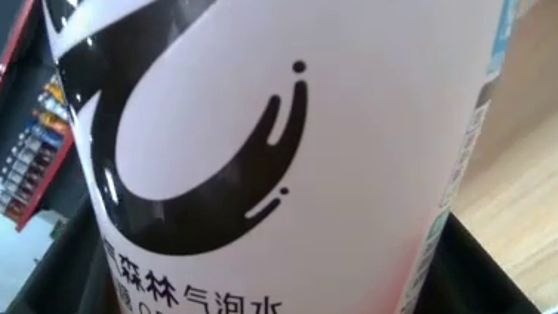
Quick one: depth of pixel 539,95? Tell me briefly.
In camera coordinates, pixel 539,95 has a depth of 38.3 centimetres.

what depth is pixel 138,205 at
Tell me briefly.
Pixel 138,205 is at a depth of 6.4 centimetres.

What's the camera's distance to pixel 239,228? Tell me briefly.
The camera sees pixel 239,228 at a depth of 6.2 centimetres.

Can you tell how far pixel 58,12 is from the camera? Tell me briefly.
Looking through the camera, pixel 58,12 is about 5.9 centimetres away.

depth from camera for pixel 9,76
Tell me briefly.
The camera is separated from pixel 9,76 by 185.0 centimetres.

Is pixel 46,211 or is pixel 233,301 the farther one from the camera? Tell me briefly.
Comparing pixel 233,301 and pixel 46,211, the more distant object is pixel 46,211.

